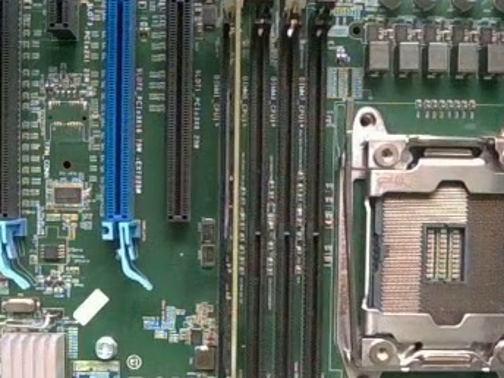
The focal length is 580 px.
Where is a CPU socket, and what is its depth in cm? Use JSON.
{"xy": [443, 216], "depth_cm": 20.7}
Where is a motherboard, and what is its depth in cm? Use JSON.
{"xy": [375, 195], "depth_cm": 20.4}
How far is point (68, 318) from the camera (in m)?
0.208
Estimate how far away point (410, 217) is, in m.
0.206
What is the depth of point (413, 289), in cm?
20.7
